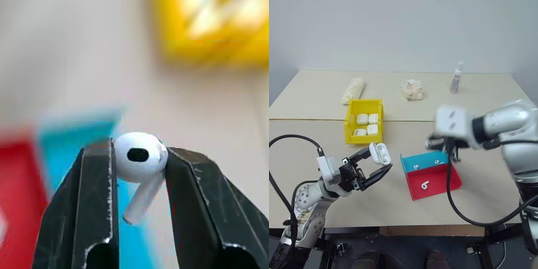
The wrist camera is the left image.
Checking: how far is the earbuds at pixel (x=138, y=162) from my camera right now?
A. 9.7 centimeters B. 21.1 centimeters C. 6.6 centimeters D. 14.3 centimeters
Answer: A. 9.7 centimeters
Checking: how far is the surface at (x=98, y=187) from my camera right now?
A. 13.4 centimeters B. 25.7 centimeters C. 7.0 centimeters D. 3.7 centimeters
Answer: C. 7.0 centimeters
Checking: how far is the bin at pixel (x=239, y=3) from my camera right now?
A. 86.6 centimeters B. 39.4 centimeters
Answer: B. 39.4 centimeters
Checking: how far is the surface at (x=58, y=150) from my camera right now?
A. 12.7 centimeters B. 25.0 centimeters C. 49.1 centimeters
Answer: B. 25.0 centimeters
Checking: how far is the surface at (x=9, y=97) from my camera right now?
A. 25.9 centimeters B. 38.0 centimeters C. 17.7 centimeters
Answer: A. 25.9 centimeters
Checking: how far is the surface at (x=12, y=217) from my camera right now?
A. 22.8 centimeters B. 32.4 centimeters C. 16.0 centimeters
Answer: A. 22.8 centimeters
